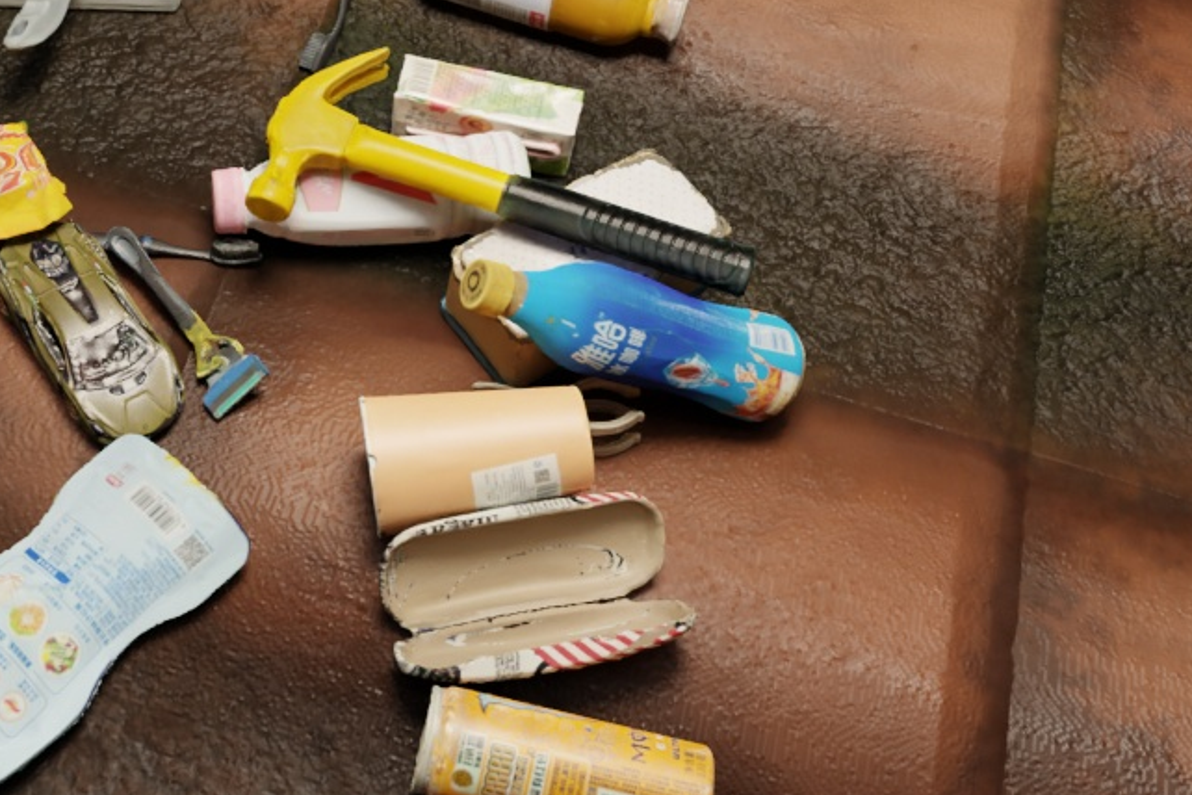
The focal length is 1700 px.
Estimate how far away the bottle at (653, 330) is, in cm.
97.4
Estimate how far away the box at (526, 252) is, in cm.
105.3
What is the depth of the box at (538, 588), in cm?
91.2
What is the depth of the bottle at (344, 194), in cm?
107.3
